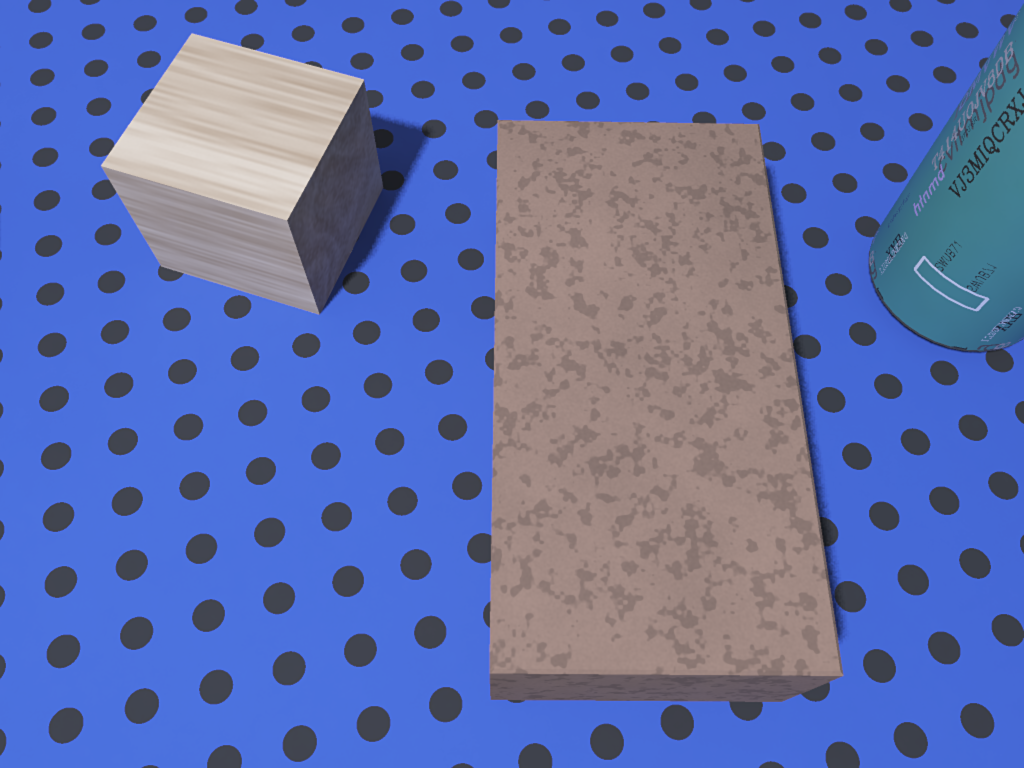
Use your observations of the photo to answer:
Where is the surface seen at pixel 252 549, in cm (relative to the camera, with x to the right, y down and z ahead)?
(-6.7, 4.3, 23.2)

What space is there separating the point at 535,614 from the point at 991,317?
0.499ft

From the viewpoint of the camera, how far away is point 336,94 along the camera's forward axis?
0.241 m

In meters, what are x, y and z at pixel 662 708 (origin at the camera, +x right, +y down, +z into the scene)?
(0.036, 0.079, 0.217)

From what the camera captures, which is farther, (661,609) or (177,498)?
(177,498)

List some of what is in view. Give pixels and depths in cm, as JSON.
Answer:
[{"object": "box", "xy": [648, 425], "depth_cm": 20.1}]

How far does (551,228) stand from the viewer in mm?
224

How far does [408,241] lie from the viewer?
10.85 inches

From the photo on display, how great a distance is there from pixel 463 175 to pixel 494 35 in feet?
0.206

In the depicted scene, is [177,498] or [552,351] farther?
[177,498]

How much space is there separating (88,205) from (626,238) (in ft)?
0.564

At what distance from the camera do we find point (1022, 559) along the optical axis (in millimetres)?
235

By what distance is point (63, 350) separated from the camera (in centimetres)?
25.7

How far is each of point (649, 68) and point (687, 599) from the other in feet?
0.651

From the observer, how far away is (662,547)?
0.619ft

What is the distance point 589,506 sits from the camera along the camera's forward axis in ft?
0.631

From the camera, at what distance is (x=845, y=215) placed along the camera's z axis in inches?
11.13

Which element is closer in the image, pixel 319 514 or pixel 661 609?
pixel 661 609
